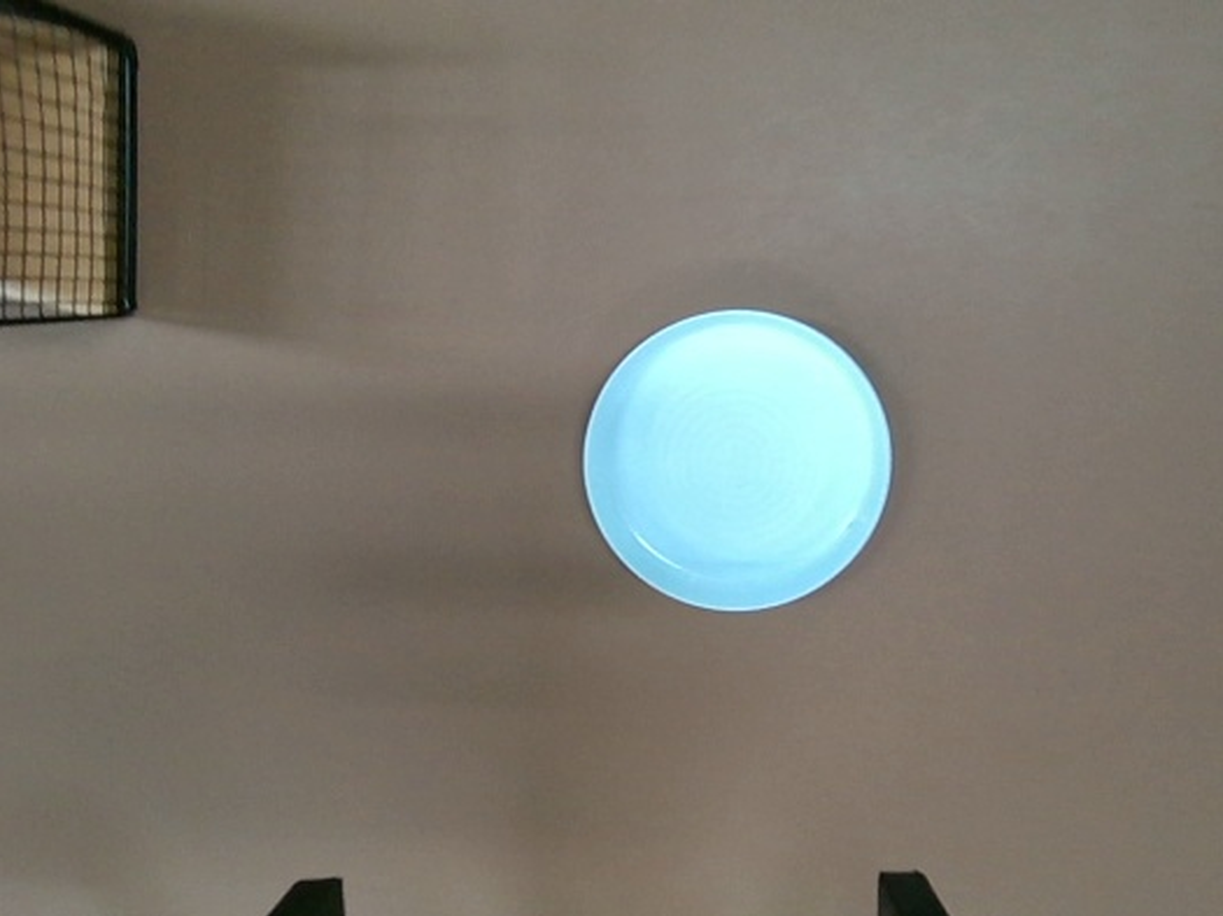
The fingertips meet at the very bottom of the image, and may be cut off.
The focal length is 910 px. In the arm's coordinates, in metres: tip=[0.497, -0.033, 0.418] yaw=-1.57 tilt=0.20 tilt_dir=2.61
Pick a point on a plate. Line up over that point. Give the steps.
Plate: at (737, 444)
Where the gripper would land: (715, 467)
Offset right in the image ≈ 0.013 m
Offset up in the image ≈ 0.015 m
Image right, in the arm's axes = (cos(yaw), sin(yaw)) = (cos(-1.57), sin(-1.57)) = (0.001, -1.000)
Image up, in the arm's axes = (-sin(yaw), cos(yaw)) = (1.000, 0.001)
Move = offset right · image right + offset up · image up = 0.013 · (0.001, -1.000) + 0.015 · (1.000, 0.001) = (0.015, -0.013) m
Target = tip + move = (0.497, -0.033) + (0.015, -0.013) = (0.512, -0.046) m
Distance to move = √(0.015² + (-0.013)²) = 0.01985 m
Lined up already (within 0.02 m)? 0.01985 < 0.02, so yes
